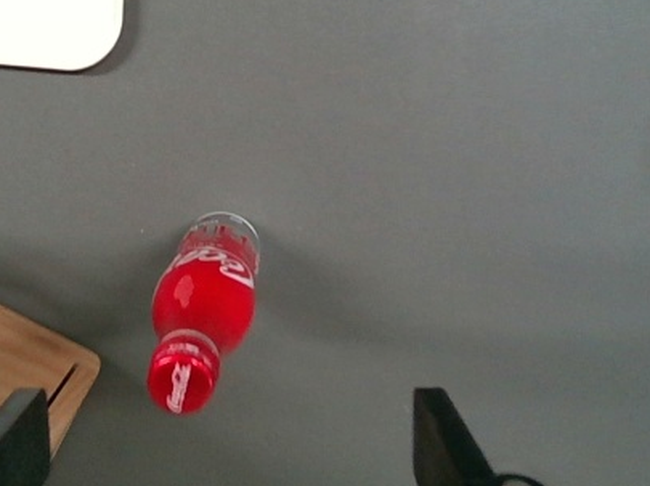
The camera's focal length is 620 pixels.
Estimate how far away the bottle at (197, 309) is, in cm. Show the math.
Actual size: about 5.1 cm
Edges: (156, 289), (245, 334)
Apparent size = sqrt((245 - 156)^2 + (334 - 289)^2) = 100 px
Depth = focal length * actual size / apparent size = 620 * 5.1 / 100 = 31.6 cm
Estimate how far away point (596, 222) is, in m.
0.415
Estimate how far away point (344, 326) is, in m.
0.428
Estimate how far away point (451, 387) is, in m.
0.437
